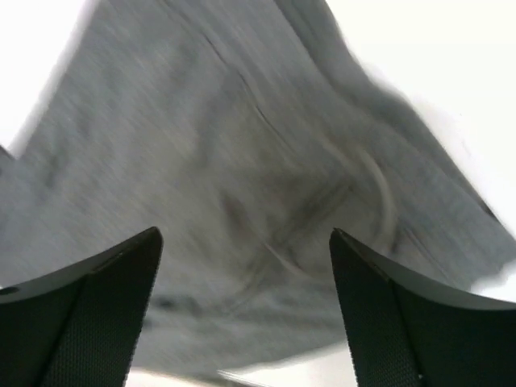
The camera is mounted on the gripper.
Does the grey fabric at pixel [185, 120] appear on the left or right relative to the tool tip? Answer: left
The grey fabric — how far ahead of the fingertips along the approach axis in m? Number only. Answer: 0.118
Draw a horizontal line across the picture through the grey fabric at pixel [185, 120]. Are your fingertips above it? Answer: no
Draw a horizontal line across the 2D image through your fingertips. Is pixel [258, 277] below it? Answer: yes
